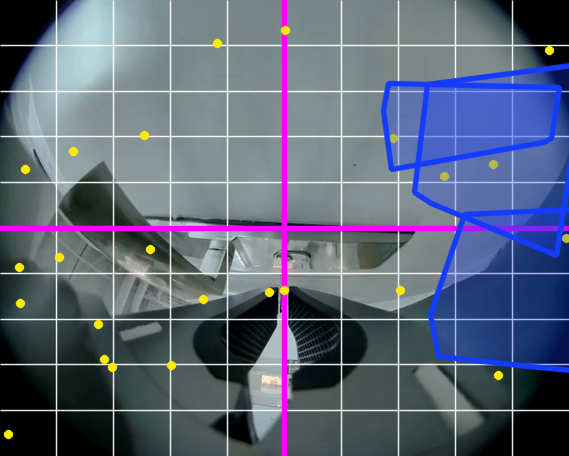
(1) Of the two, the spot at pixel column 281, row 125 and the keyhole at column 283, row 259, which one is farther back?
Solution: keyhole at column 283, row 259
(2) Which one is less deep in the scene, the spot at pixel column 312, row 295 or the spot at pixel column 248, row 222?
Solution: spot at pixel column 312, row 295
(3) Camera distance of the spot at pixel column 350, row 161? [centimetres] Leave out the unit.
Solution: 7.7
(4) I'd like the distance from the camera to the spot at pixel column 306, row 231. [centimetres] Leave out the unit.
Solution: 13.3
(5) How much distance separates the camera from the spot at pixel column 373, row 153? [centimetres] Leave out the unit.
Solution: 7.0
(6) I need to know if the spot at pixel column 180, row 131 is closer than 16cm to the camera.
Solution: yes
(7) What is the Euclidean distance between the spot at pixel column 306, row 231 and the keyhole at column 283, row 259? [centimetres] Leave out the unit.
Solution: 4.5
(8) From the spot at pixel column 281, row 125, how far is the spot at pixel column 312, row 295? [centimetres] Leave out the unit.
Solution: 10.8
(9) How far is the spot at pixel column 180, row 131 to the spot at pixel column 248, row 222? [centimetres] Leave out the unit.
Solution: 9.3
